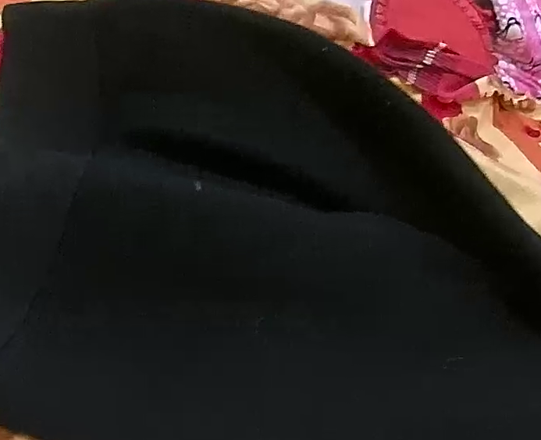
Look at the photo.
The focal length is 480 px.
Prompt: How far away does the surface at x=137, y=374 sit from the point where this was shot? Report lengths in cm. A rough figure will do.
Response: 13 centimetres

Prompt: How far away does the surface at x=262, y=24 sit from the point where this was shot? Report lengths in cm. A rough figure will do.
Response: 22 centimetres

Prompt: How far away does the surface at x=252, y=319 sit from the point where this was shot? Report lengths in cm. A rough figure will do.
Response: 16 centimetres

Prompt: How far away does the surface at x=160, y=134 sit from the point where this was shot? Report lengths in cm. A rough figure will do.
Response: 21 centimetres

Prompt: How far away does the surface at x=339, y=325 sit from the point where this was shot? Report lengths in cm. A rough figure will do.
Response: 17 centimetres

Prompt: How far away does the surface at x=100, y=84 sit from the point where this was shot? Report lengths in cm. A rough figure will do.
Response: 21 centimetres

